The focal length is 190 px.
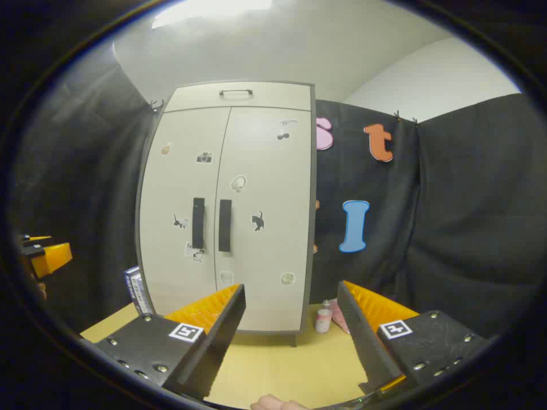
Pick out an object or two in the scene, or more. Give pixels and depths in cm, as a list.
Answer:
- small pink bottle (323, 319): 61.6 cm

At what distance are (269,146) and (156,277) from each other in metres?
0.57

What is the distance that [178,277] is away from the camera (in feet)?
1.51

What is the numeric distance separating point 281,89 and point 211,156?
0.36 m

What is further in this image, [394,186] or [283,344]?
[394,186]

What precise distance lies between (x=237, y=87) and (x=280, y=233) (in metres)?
0.57

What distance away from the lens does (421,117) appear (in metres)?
0.85

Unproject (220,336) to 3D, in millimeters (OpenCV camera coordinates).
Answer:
(-34, 87, 78)

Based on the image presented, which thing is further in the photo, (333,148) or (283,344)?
(333,148)

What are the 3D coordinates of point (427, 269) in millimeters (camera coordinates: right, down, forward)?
(861, 411, 703)

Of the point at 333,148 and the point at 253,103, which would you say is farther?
the point at 333,148

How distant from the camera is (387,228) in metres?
0.86

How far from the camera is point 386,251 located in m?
0.87

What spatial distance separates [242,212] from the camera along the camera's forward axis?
0.48 metres

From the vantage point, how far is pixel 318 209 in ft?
2.94

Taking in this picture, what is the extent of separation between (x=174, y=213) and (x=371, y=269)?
3.336ft

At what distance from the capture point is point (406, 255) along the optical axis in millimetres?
858

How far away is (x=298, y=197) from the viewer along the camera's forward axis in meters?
0.48
